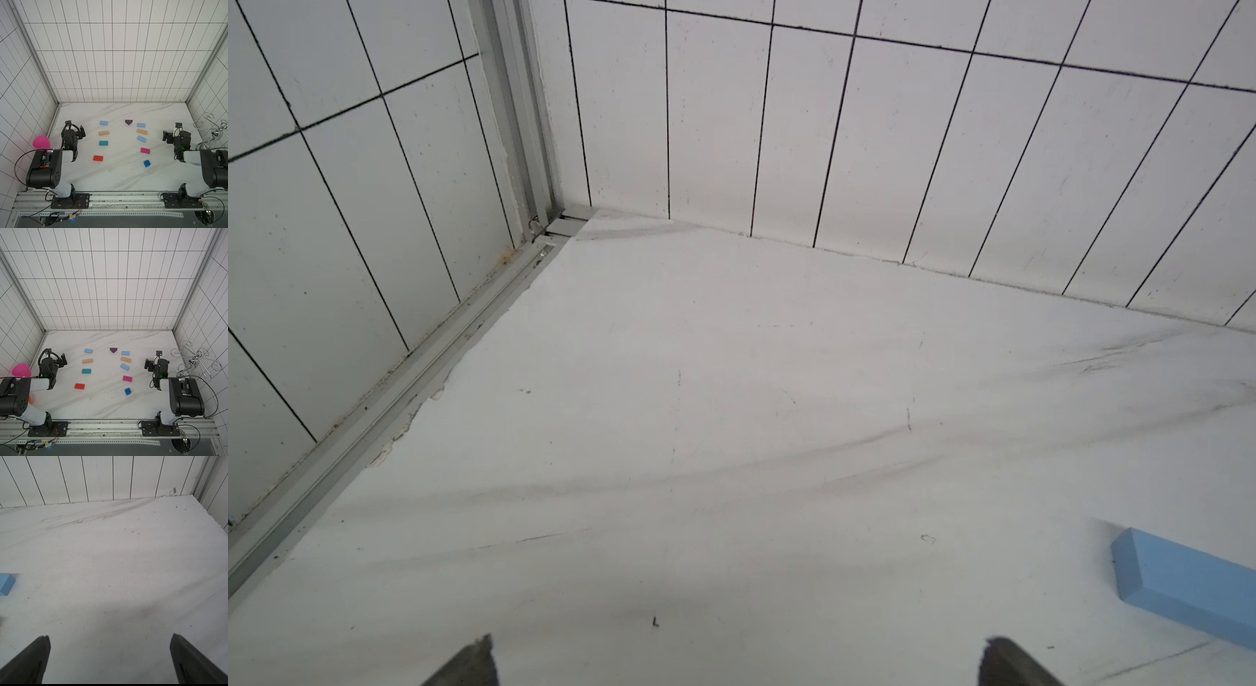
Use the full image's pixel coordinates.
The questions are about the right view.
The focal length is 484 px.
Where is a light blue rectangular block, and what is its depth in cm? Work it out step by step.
Pixel: (1206, 600)
Opposite edges: (1197, 629), (1222, 559)
Span in pixels = sqrt((1222 - 1197)^2 + (629 - 559)^2) = 74 px
True span: about 3.3 cm
Depth = focal length * true span / span in pixels = 484 * 3.3 / 74 = 21.6 cm
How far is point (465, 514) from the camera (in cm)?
21.2
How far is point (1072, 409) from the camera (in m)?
0.284
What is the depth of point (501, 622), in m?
0.183
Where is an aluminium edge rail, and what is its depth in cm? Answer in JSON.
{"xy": [311, 492], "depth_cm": 26.3}
